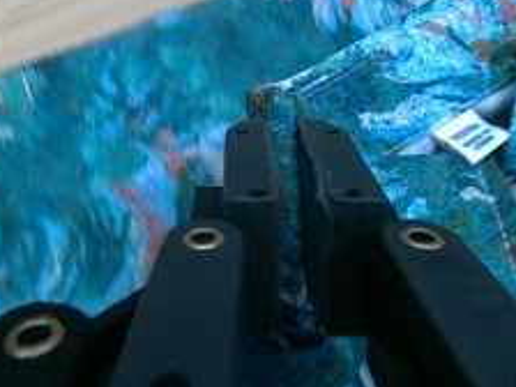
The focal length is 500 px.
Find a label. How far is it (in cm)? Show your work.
Pixel: (473, 137)
Endpoints: (450, 121), (494, 151)
Apparent size = sqrt((494 - 450)^2 + (151 - 121)^2) = 53 px
Physical size ≈ 1.4 cm
Depth = focal length * physical size / apparent size = 500 * 1.4 / 53 = 13.2 cm
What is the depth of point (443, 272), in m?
0.064
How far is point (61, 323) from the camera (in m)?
0.061
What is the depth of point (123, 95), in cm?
18.8
